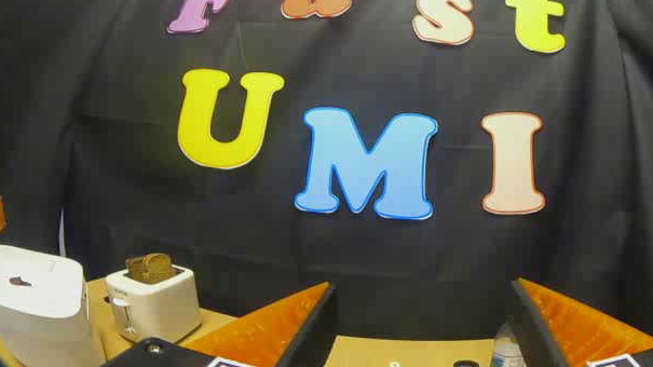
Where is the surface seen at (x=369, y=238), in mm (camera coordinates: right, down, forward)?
(104, 157, 868)

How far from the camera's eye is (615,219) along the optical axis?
62.1 centimetres

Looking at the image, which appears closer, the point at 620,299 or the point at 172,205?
the point at 620,299

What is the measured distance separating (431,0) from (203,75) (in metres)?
0.771

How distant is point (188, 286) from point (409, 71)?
84.7 cm

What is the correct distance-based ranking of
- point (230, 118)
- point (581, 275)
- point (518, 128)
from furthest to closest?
point (230, 118) → point (518, 128) → point (581, 275)

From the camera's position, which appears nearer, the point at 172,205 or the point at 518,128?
the point at 518,128

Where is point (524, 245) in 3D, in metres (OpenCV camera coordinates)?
(0.485, 0.195, 0.766)

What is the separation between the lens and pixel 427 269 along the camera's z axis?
0.825m

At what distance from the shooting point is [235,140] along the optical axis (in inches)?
37.89

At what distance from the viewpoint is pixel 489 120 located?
32.28 inches

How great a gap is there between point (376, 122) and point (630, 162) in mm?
696

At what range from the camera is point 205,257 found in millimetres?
962

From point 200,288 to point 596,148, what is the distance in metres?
1.201

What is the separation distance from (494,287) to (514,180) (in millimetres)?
321

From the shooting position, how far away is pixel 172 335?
632 millimetres

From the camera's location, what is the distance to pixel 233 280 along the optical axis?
3.088 feet

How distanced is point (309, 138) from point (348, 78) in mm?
220

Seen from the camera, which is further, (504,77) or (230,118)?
(230,118)

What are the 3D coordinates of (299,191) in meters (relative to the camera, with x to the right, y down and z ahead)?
(-0.072, 0.025, 0.920)

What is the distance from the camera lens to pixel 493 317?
765 mm

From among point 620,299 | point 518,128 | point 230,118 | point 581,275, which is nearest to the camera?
point 620,299

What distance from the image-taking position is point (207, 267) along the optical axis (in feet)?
3.150
